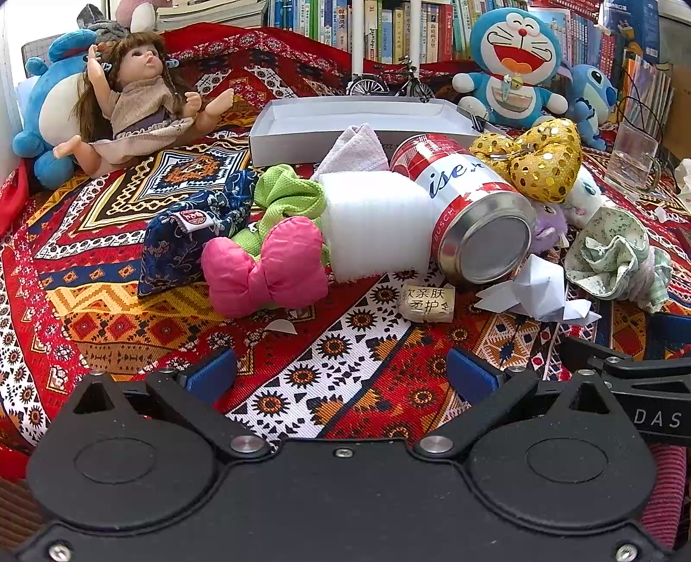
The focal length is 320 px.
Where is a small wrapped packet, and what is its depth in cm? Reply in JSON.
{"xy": [428, 303], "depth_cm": 16.5}
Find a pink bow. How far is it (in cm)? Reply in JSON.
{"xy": [266, 268], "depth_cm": 14.7}
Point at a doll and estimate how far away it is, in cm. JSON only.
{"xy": [138, 108], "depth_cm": 31.9}
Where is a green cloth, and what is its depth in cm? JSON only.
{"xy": [287, 197], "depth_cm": 16.6}
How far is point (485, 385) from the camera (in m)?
0.099
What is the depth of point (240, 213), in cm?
19.0
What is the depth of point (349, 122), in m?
0.436
